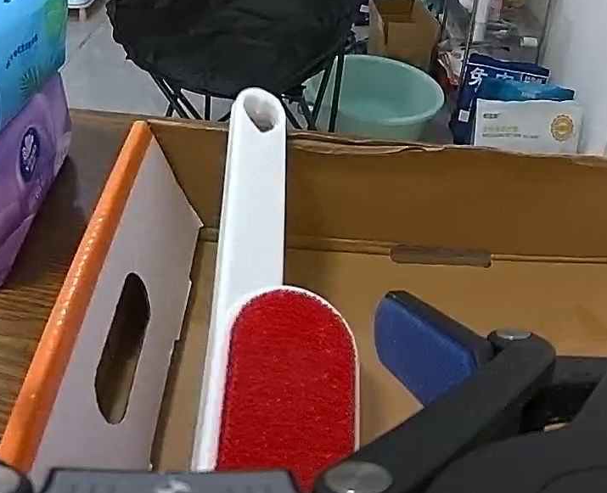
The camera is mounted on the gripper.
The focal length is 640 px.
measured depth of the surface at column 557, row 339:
12 inches
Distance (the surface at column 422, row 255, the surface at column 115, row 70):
79 inches
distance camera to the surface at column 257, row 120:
12 inches
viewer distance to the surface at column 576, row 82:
63 inches
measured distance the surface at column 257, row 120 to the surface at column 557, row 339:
7 inches
